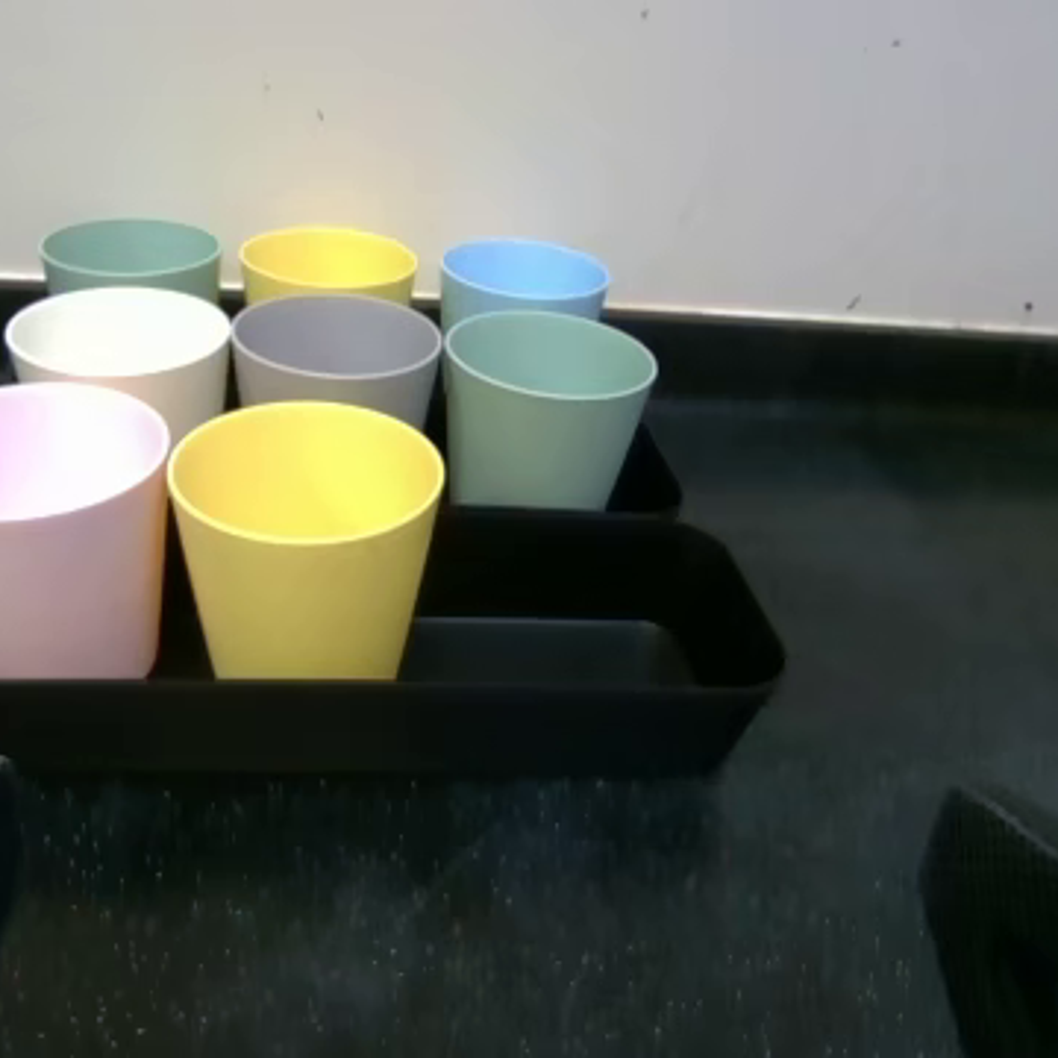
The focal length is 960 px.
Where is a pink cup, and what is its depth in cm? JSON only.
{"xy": [22, 465], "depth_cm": 28.5}
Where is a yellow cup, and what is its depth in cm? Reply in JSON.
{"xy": [304, 474], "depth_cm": 29.4}
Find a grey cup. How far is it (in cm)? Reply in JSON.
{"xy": [330, 348], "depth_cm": 36.5}
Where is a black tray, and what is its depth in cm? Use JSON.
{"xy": [598, 650], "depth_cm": 33.6}
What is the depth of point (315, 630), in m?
0.253
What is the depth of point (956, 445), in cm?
50.8
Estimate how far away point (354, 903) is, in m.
0.248
